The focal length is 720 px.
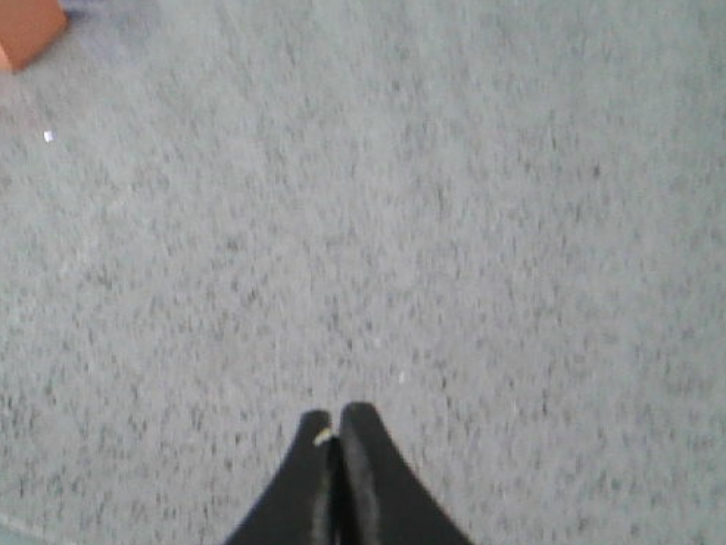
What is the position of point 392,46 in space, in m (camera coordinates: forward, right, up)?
(0.417, 0.017, 0.131)

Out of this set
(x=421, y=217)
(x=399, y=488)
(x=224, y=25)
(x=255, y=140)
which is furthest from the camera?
(x=224, y=25)

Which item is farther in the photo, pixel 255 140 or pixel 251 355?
pixel 255 140

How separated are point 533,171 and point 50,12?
1.262 feet

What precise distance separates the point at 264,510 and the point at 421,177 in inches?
10.41

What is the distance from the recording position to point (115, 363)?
299 mm

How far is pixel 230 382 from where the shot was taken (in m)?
0.279

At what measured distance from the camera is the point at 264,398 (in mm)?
270

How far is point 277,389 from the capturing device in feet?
0.890

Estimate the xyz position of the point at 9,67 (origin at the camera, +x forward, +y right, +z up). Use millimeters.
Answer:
(502, -247, 144)

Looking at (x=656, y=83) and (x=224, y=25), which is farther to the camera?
(x=224, y=25)

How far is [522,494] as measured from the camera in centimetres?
22.4

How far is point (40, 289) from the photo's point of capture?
34.3 centimetres

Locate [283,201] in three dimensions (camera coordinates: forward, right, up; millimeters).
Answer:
(346, -38, 34)

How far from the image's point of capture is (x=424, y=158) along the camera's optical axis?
343 mm

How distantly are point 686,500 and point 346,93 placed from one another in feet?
0.874

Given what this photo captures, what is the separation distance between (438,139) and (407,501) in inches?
11.18

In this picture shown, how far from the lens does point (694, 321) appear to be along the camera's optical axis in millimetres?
252

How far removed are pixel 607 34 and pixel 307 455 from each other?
343 millimetres

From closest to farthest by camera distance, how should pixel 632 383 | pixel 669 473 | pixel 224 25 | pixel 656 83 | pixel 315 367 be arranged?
pixel 669 473, pixel 632 383, pixel 315 367, pixel 656 83, pixel 224 25

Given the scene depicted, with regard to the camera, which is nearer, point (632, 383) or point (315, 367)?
point (632, 383)

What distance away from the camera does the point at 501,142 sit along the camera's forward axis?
0.339m

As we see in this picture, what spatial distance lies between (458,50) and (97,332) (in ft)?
0.787
